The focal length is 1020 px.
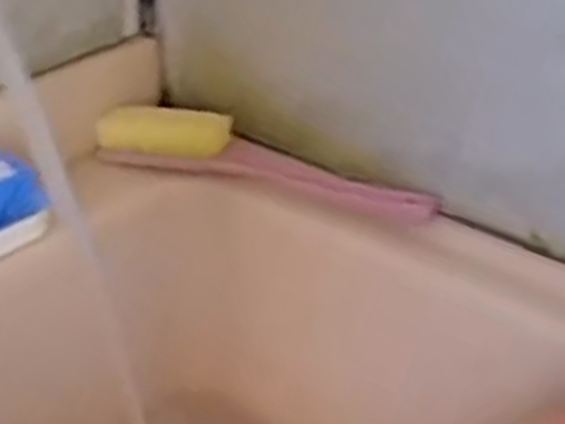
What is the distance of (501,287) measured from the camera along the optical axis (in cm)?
59.4

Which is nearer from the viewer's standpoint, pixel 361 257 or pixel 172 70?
pixel 361 257

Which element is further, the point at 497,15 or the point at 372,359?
the point at 372,359

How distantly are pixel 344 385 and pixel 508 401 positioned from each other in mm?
108

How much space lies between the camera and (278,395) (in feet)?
2.222

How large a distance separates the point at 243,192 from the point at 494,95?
0.571 feet

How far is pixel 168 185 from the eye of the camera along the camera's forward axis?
2.214 ft

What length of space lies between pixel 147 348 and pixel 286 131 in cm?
17.6

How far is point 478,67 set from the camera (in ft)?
1.907

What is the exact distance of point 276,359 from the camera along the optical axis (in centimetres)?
67.2

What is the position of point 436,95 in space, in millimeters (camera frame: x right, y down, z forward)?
(90, -68, 604)

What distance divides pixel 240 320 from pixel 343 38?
0.638ft

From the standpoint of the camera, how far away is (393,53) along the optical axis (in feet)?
1.993

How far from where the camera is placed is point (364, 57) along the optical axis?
0.623m

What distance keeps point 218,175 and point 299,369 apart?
138 mm

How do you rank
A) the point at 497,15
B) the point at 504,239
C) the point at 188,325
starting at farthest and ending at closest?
the point at 188,325 → the point at 504,239 → the point at 497,15

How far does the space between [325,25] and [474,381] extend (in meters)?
0.235

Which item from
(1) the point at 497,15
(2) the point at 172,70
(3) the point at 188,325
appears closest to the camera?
(1) the point at 497,15

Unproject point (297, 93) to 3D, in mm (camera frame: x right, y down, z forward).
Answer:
(10, -77, 675)

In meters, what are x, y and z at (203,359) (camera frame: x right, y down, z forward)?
(-0.054, 0.101, 0.690)

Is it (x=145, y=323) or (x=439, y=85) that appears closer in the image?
(x=439, y=85)

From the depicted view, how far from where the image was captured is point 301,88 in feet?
2.196

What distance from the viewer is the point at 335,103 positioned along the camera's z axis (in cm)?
65.7
